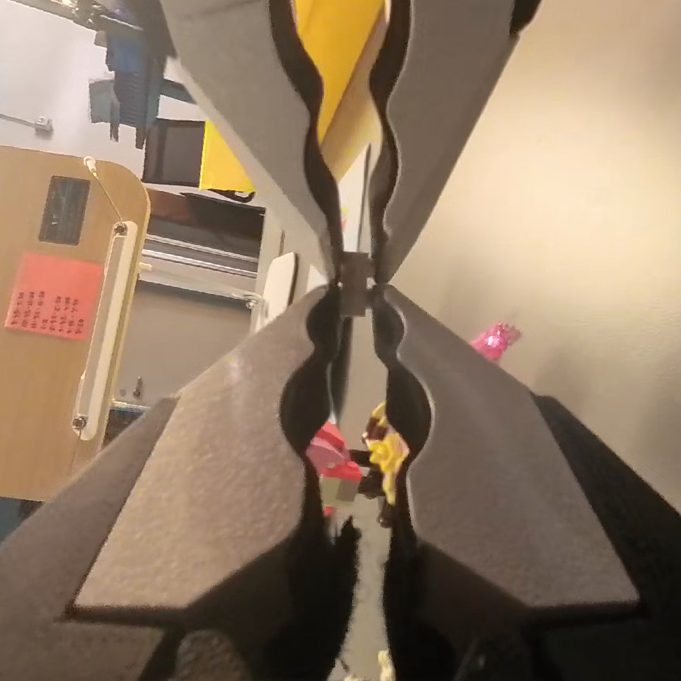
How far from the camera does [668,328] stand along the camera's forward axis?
129 millimetres

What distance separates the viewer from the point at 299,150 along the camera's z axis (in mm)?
113

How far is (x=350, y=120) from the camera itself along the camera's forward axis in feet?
1.51

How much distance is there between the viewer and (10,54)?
511.7cm

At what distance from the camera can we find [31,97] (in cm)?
506.6

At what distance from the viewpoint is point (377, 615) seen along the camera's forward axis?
0.803 ft

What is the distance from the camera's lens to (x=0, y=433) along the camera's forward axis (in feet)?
1.80

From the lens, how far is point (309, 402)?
0.335 ft

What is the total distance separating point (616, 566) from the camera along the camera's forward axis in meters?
0.07

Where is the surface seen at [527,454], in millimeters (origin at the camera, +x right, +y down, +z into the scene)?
(28, 17, 83)
